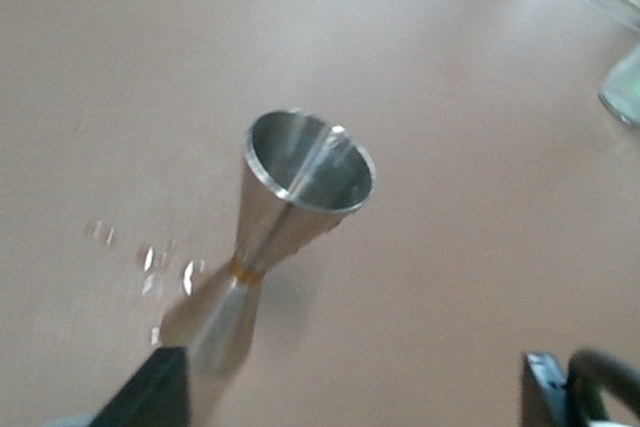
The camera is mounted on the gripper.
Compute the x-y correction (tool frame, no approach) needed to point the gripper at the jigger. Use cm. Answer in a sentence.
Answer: I'd say 2.3 centimeters to the left and 4.7 centimeters up.
